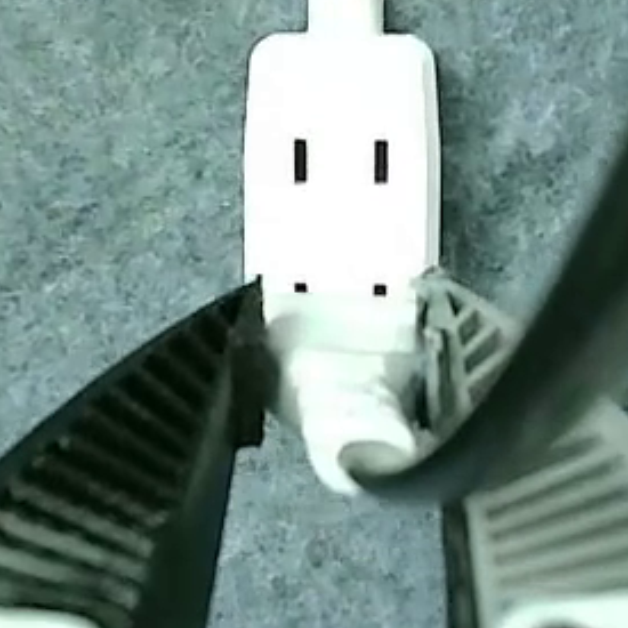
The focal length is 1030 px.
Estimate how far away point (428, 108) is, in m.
0.15
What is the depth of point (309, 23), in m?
0.15
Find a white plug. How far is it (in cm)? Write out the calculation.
Location: (339, 94)
Edges: (245, 239), (437, 239)
Span in pixels = 437 - 245 = 192 px
Actual span ≈ 2.8 cm
Distance = focal length * actual span / span in pixels = 1030 * 2.8 / 192 = 15.0 cm
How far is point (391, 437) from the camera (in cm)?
10.8
